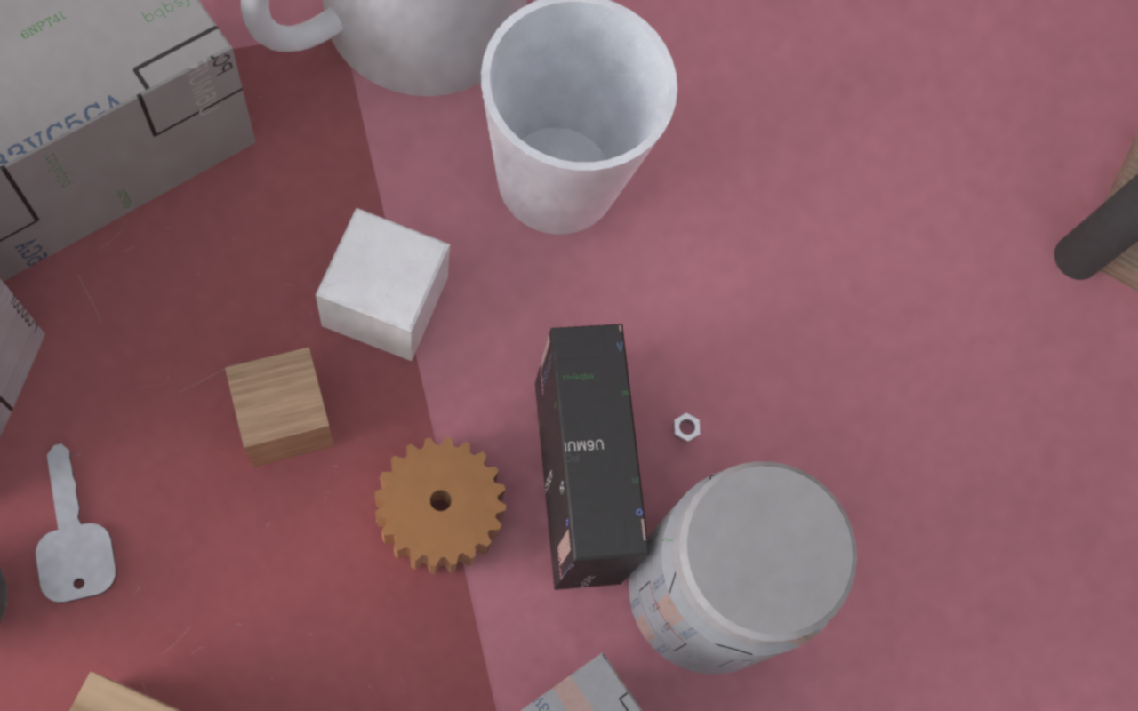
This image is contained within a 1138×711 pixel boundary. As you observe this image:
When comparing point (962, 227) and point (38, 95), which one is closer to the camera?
point (38, 95)

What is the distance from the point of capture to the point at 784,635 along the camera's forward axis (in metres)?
0.414

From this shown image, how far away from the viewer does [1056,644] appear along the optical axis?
1.711 feet

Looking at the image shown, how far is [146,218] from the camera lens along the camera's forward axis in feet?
1.755

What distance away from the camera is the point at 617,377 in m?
0.463

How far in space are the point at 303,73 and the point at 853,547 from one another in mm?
296

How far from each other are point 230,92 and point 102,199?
64mm

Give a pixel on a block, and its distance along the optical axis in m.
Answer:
[383, 283], 0.498 m

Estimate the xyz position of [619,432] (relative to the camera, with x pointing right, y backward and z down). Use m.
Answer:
(0.017, -0.458, 0.026)

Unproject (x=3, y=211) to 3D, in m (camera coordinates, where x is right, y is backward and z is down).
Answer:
(-0.197, -0.479, -0.050)

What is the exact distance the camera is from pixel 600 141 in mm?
557

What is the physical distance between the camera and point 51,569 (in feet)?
1.599

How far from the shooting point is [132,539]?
1.631 ft

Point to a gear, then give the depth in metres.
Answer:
(430, 485), 0.496 metres

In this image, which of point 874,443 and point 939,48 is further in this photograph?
point 939,48

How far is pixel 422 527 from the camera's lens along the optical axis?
49.1 centimetres

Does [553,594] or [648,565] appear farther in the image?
[553,594]

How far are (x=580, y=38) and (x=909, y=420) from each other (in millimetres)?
197

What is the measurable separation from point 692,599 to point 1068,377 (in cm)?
22.2
